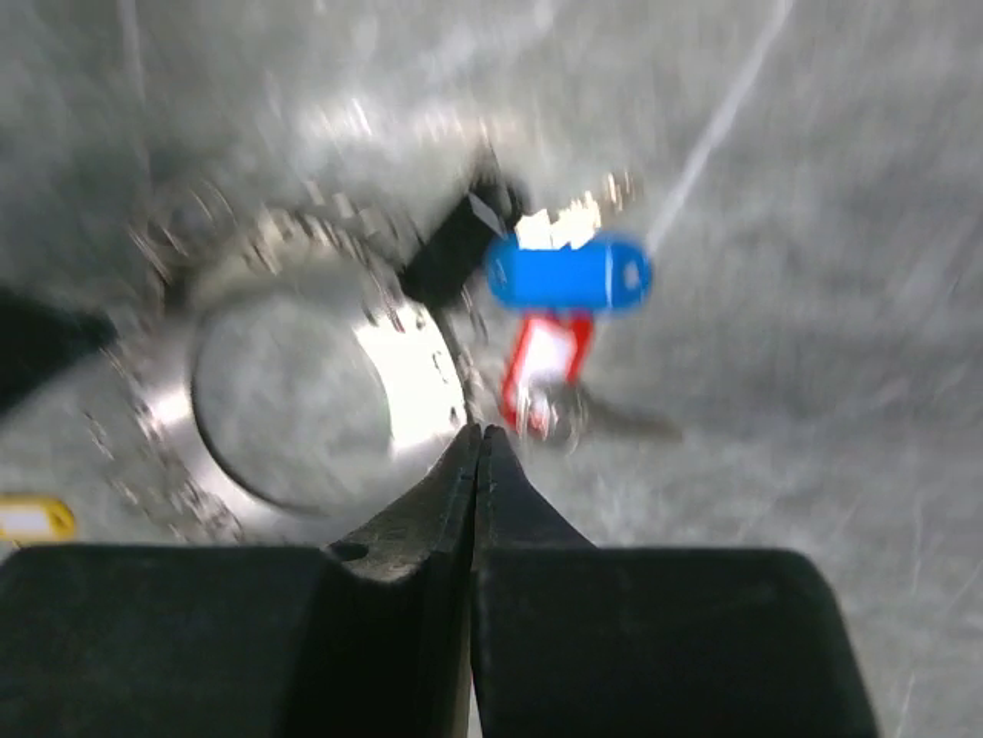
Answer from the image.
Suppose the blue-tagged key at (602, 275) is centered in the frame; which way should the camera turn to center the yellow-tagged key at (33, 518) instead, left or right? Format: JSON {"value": "left"}
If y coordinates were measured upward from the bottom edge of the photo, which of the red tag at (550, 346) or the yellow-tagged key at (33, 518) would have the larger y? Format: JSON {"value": "the red tag"}
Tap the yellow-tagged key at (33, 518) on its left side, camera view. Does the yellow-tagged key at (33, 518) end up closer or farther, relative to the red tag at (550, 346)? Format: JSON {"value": "closer"}
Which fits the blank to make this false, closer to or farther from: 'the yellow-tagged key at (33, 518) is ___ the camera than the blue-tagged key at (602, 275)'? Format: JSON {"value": "closer to"}
